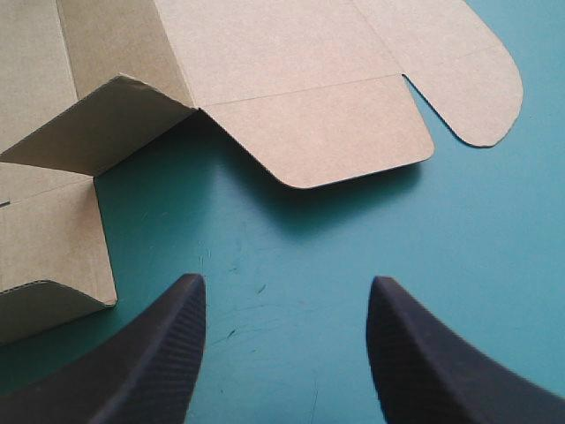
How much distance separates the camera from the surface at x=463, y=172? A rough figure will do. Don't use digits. three hundred twenty-five millimetres
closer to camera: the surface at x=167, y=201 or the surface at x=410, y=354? the surface at x=410, y=354
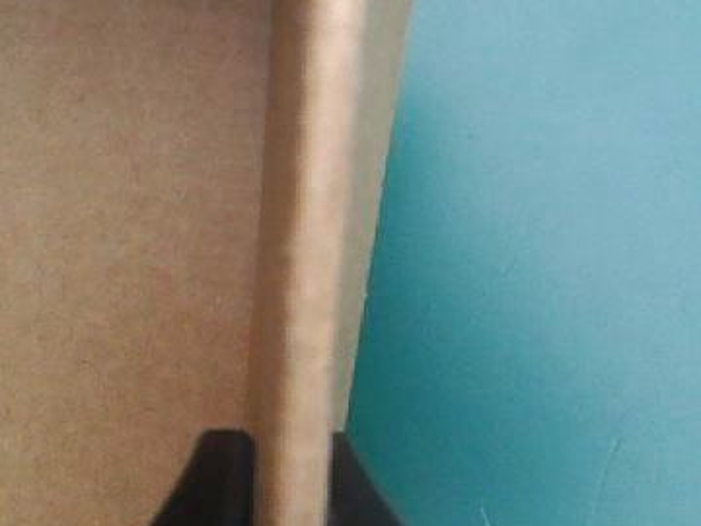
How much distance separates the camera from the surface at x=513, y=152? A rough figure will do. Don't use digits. two hundred thirty-nine millimetres
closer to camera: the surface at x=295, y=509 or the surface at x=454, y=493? the surface at x=295, y=509
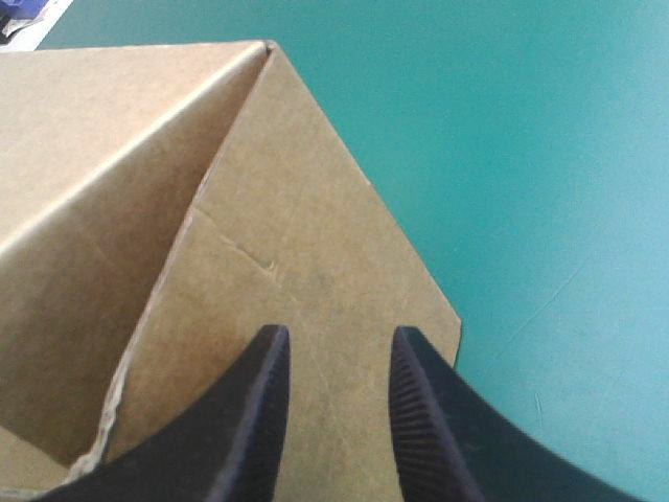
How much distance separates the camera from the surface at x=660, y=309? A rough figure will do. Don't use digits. two hundred twenty-four millimetres
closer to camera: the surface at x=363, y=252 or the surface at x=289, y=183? the surface at x=289, y=183
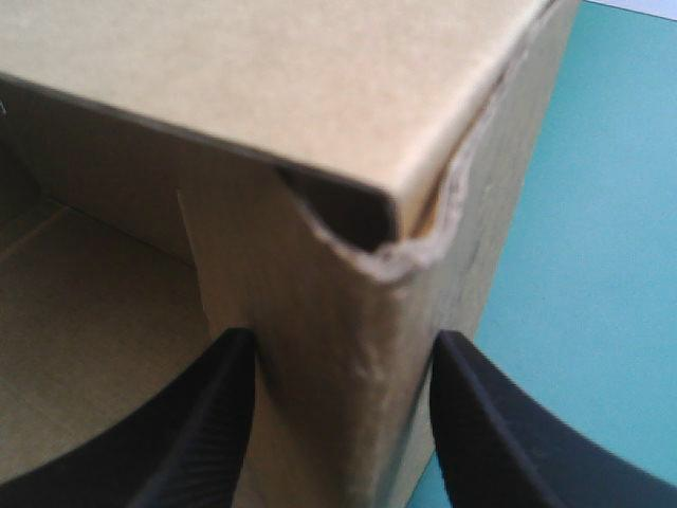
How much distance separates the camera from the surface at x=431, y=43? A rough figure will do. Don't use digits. eighty-five millimetres
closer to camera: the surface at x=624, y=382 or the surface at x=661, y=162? the surface at x=624, y=382
